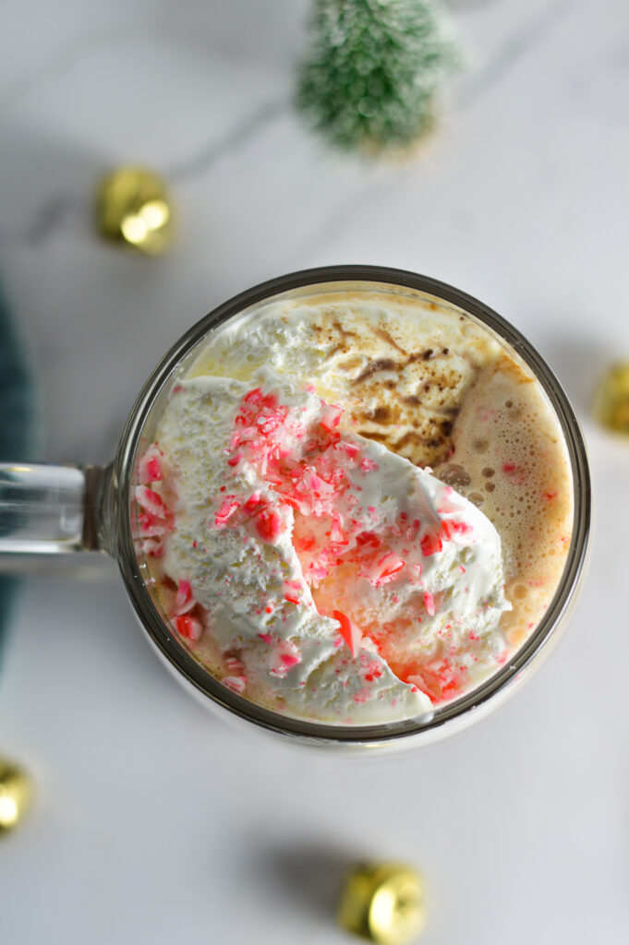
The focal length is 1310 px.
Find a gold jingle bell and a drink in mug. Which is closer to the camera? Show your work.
Gold jingle bell: at (135, 209), depth ≈ 28.2 cm
Drink in mug: at (356, 506), depth ≈ 21.2 cm
Comparison: 21.2 < 28.2
Closer: drink in mug
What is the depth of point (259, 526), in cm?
20.9
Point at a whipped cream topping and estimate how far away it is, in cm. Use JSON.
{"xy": [315, 555], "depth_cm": 21.5}
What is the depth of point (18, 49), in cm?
29.4
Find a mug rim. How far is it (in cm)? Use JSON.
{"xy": [380, 730], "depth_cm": 22.2}
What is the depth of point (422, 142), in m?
0.29
